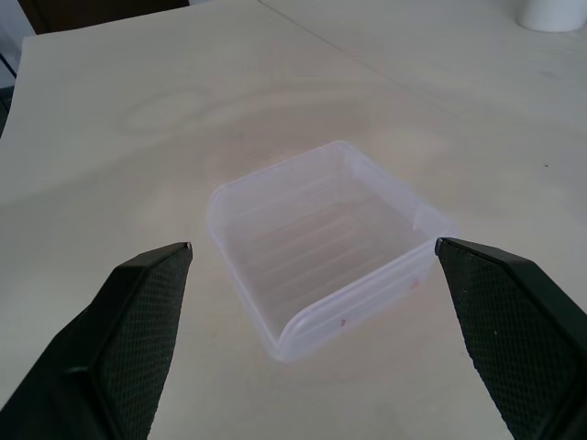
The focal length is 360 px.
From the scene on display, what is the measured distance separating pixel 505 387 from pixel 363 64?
427 millimetres

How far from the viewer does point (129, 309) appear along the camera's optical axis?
0.064 m

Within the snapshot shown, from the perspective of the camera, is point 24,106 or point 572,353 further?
point 24,106

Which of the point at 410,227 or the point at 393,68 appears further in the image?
the point at 393,68

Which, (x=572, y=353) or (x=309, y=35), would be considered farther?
(x=309, y=35)

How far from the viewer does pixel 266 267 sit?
230 millimetres

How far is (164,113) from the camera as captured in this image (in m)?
0.382

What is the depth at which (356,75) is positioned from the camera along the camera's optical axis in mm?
415

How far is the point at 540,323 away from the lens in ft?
0.205

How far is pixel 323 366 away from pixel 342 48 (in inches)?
16.82

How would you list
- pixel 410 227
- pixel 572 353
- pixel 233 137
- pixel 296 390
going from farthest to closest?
pixel 233 137, pixel 410 227, pixel 296 390, pixel 572 353

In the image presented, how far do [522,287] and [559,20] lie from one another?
1.821ft

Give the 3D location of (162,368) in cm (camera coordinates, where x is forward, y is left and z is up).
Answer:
(7.9, 2.7, -3.3)

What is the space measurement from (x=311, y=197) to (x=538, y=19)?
0.440 m

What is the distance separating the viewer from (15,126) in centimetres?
39.1

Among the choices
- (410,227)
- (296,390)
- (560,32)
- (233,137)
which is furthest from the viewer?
(560,32)

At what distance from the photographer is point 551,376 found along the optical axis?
6.0 centimetres

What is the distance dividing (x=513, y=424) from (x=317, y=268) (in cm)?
15.9

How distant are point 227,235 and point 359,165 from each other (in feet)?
0.391

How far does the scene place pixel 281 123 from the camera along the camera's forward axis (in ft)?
1.149

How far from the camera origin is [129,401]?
63 mm

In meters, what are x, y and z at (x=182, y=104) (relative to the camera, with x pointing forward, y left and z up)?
(0.392, 0.113, 0.124)

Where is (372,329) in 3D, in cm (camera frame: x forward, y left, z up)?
(18.4, -4.4, -5.7)
